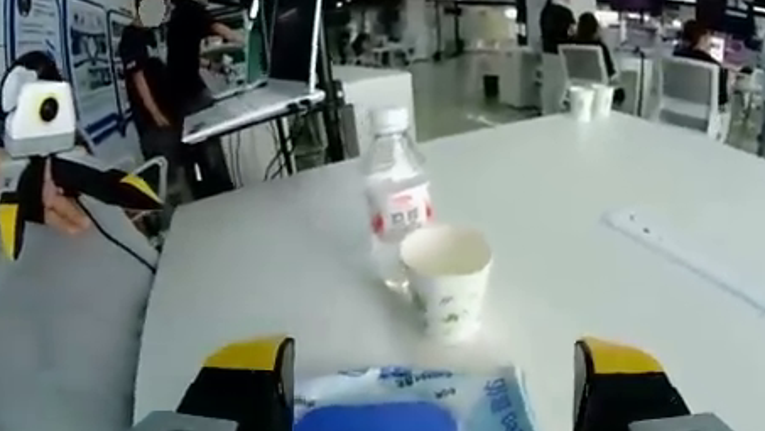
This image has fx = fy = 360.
When swapping the cup located at (450, 281) and the long white strip located at (703, 266), which object travels toward the left of the frame: the cup located at (450, 281) or the long white strip located at (703, 266)? -> the long white strip
Which vertical edge of the picture, right or left, is furthest from the long white strip located at (703, 266)? -> left
